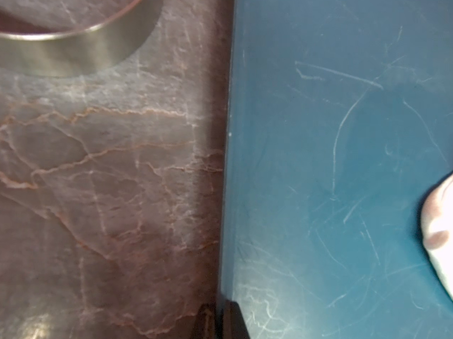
<question>How far should you strafe to line up with the blue tray at (398, 69)?
(A) right by 9.1cm
(B) left by 9.1cm</question>
<answer>A</answer>
<question>Suppose you drive the end effector forward by 3cm. Would you still come up short of the blue tray at (398, 69)?
(A) Yes
(B) No</question>
<answer>A</answer>
